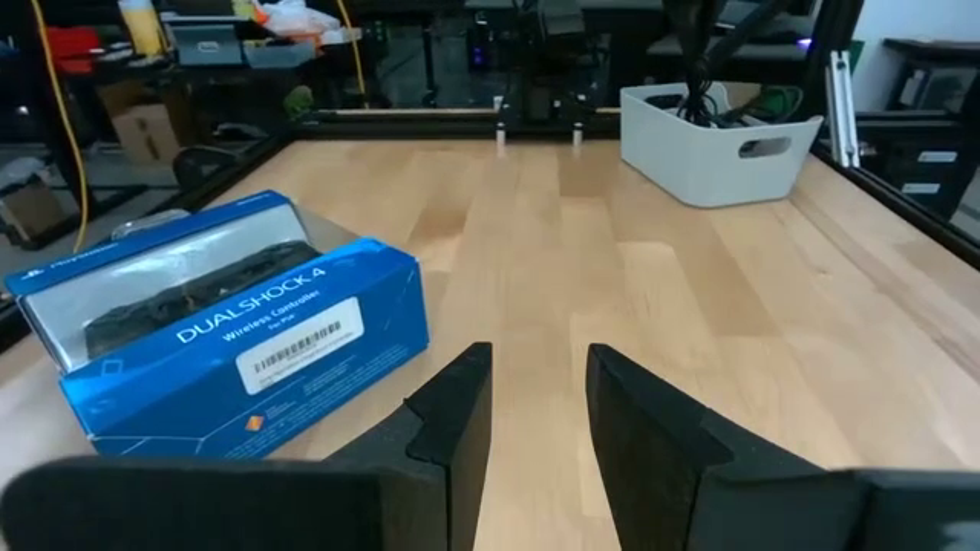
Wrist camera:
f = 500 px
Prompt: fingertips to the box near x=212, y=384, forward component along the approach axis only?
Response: 4 in

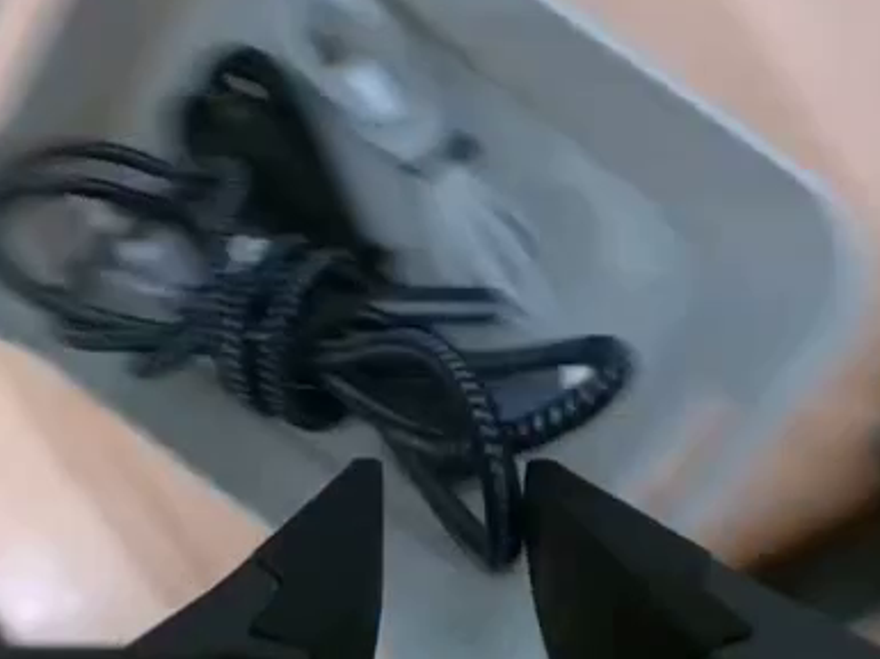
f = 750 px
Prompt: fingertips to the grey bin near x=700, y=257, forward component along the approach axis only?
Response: 5 in

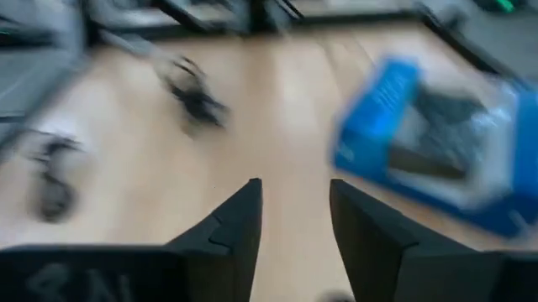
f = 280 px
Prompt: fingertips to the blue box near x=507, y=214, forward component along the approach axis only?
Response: 4 in

